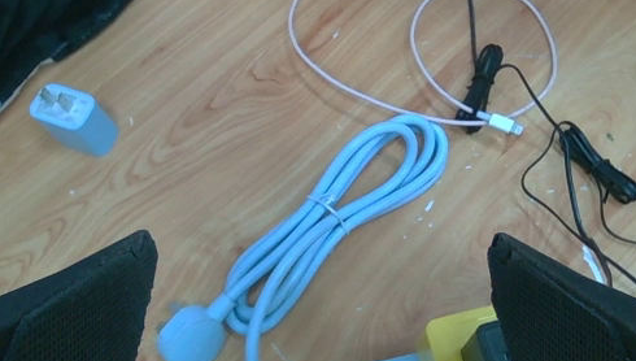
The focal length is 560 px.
Question: how far is pixel column 313, row 74 from pixel column 178, row 186 in real life
Answer in inches.
Answer: approx. 4.9 in

Question: Looking at this photo, what's the depth of pixel column 171, row 91, in inches?
Answer: approx. 16.2 in

Question: Need depth of pixel column 313, row 74 from the camera. Answer in inches.
Answer: approx. 16.1 in

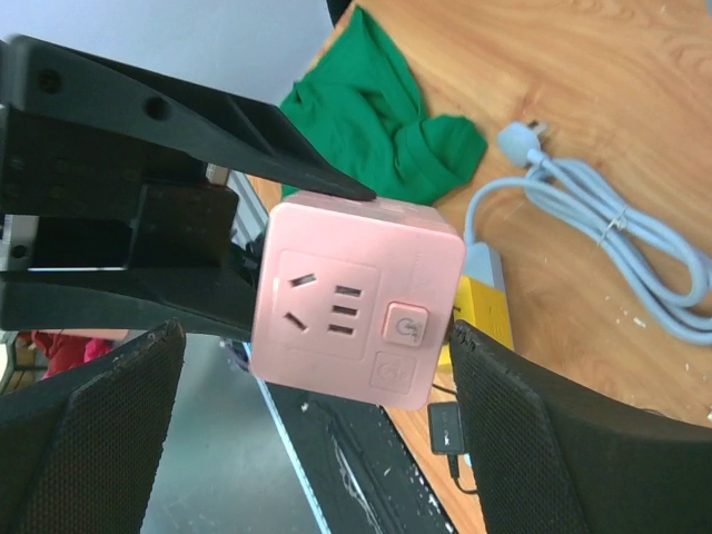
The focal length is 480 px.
Question: how far is pixel column 542, row 71 from pixel column 447, row 200 in real life
Answer in inches.
Answer: approx. 5.4 in

Question: Looking at this photo, what's the depth of pixel column 19, row 196, in inches?
Answer: approx. 6.3 in

Question: Need depth of pixel column 542, row 71 from the camera. Answer in inches.
Answer: approx. 16.8 in

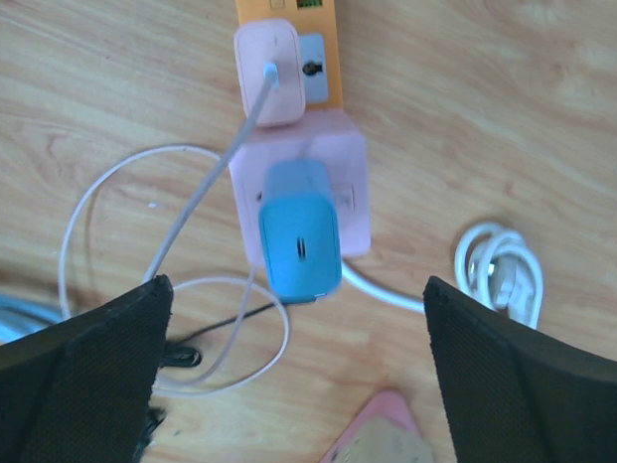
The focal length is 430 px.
Question: how far is pixel column 474, row 192 from pixel column 27, row 352 in real life
Answer in inches.
Answer: approx. 10.7 in

Question: Looking at this photo, what's the depth of pixel column 302, row 31, in inches?
Answer: approx. 8.5 in

Question: Need depth of pixel column 27, row 352 from the camera. Answer in inches.
Answer: approx. 3.3 in

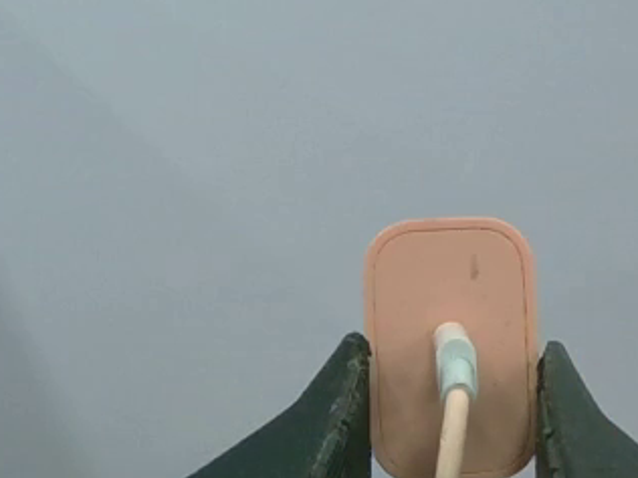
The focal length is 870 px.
Question: how far is pixel column 475, row 174 from pixel column 118, row 97 in real life
Answer in inches.
Answer: approx. 11.3 in

Question: Looking at this photo, what's the depth of pixel column 223, row 178, in inches?
Answer: approx. 27.6 in

Question: Need depth of pixel column 475, row 174 from the camera. Answer in inches.
Answer: approx. 25.2 in

